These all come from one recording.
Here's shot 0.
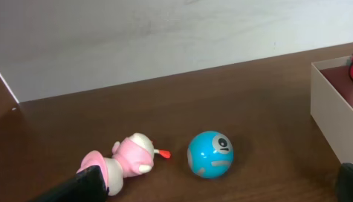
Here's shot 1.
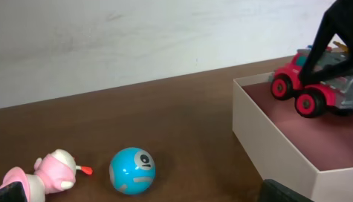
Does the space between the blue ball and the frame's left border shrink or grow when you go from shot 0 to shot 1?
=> shrink
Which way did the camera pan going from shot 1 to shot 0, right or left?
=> left
